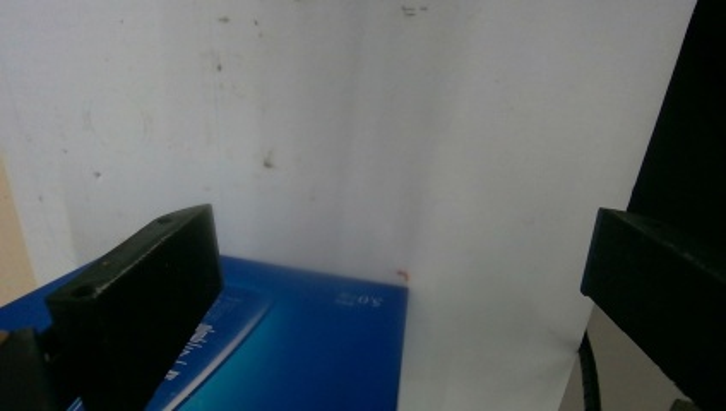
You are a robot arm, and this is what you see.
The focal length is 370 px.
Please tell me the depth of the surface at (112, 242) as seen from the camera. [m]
0.333 metres
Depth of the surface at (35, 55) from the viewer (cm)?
28.6 centimetres
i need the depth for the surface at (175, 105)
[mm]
280 millimetres
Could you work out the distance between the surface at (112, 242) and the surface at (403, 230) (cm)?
26.2 centimetres
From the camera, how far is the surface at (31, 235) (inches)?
13.6 inches
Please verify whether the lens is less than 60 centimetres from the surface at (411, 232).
yep
